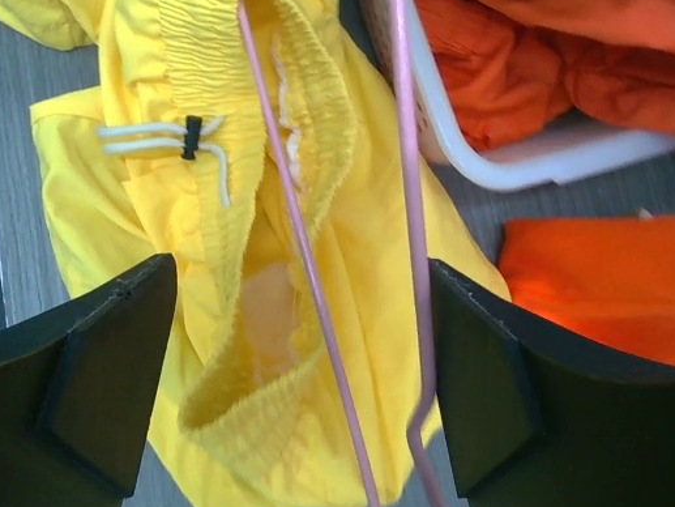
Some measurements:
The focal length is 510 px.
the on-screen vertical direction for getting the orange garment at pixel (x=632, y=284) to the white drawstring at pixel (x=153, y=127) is up
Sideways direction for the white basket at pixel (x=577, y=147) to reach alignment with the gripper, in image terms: left.
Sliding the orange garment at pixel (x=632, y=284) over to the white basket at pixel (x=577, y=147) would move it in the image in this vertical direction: up.
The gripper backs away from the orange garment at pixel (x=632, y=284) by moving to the left.
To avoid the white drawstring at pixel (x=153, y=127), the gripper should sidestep right.
